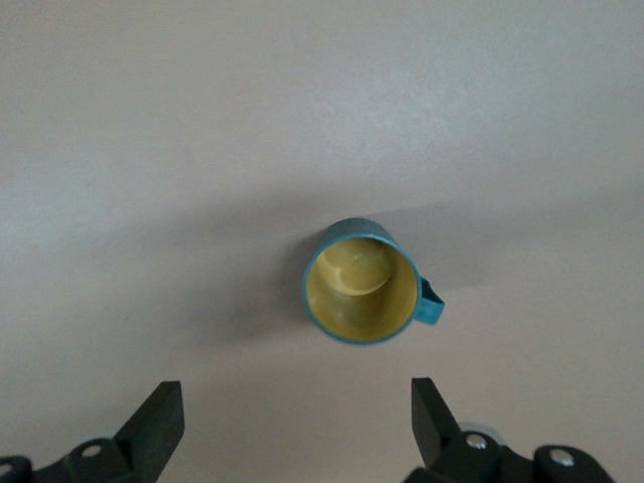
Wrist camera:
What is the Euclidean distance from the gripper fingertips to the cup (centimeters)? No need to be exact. 21 centimeters away.
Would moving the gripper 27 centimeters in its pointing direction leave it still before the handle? nope
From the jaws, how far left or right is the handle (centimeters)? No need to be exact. My estimate is 9 centimeters to the right.
